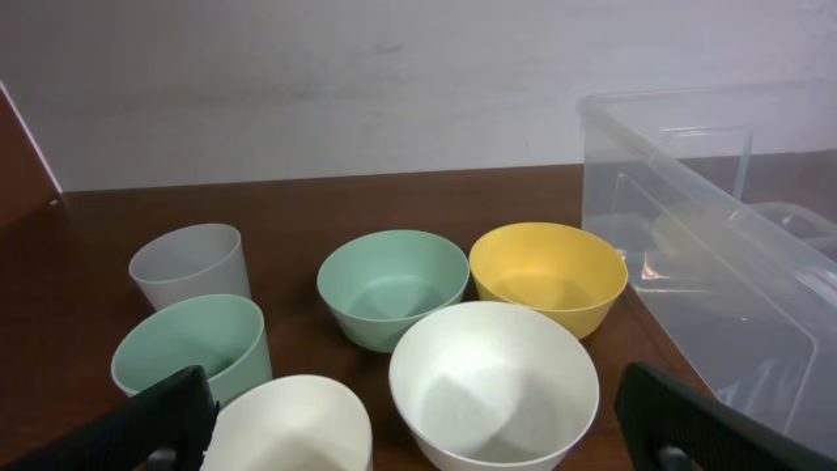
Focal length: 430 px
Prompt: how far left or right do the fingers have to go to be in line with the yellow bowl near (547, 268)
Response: Right: 11.6 centimeters.

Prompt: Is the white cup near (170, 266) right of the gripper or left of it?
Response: Left.

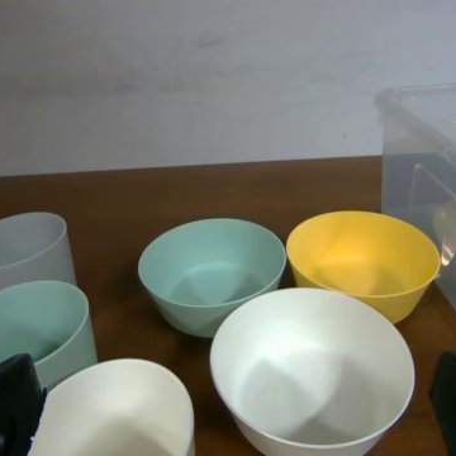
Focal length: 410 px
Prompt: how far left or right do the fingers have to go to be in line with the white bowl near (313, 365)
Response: Right: 5.0 centimeters.

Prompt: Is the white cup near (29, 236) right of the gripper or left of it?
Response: Left.

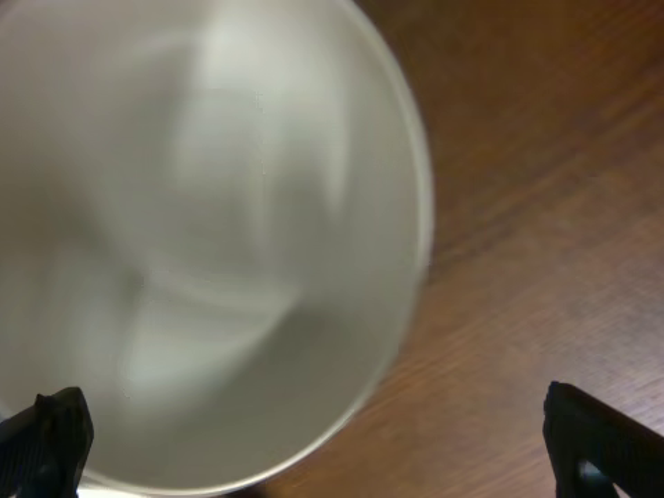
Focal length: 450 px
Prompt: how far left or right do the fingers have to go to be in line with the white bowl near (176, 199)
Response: Left: 6.1 centimeters.

